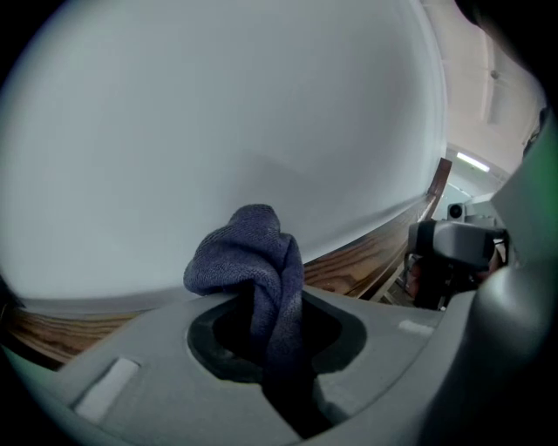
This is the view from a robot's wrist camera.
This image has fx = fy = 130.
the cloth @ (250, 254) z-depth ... 90 mm.
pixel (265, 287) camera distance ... 81 mm.
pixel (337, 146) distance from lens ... 125 mm.
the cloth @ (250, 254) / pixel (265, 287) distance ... 25 mm.
